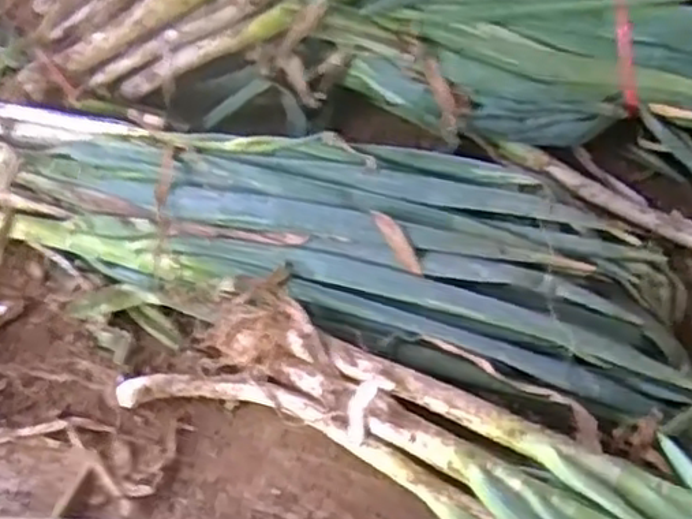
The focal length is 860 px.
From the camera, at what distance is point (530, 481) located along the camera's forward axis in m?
0.731

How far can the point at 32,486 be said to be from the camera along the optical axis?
77.2cm

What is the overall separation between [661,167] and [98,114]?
0.688 metres

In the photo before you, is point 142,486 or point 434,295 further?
point 434,295

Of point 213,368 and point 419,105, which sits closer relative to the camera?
point 213,368

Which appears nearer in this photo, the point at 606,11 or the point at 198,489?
the point at 198,489

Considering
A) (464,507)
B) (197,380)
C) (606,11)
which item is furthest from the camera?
(606,11)

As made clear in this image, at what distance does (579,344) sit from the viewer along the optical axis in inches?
32.73

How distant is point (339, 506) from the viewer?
30.56 inches

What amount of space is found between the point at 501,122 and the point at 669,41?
197 mm

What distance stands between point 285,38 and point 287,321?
37.7cm

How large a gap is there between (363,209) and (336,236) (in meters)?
0.039

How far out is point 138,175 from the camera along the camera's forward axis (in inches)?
36.45

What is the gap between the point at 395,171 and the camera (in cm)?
87.1

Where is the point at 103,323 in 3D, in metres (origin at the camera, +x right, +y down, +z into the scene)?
(-0.253, 0.066, 0.877)

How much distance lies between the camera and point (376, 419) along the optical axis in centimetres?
77.4

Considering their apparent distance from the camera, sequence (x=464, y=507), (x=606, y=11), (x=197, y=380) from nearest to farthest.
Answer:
(x=464, y=507), (x=197, y=380), (x=606, y=11)

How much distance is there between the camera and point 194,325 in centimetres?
88.2

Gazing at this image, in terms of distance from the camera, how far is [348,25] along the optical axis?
103.2 centimetres

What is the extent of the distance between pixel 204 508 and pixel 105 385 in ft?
0.510

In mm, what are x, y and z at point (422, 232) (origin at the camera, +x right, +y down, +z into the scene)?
(76, -26, 869)

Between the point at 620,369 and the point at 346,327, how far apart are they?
26.6 cm

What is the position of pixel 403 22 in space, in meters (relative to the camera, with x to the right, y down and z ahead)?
(0.066, -0.277, 1.033)
